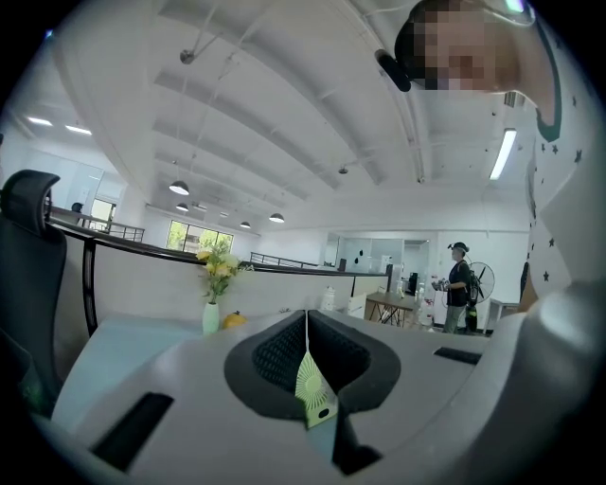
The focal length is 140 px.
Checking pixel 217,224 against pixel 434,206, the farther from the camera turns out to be pixel 217,224.
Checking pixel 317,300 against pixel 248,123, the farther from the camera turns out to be pixel 248,123.
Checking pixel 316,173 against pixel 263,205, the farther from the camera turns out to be pixel 263,205.
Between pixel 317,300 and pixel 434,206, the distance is 3.84 metres.
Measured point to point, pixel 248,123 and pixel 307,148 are 1.46 metres apart.
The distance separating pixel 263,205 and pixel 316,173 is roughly 2.94 metres.
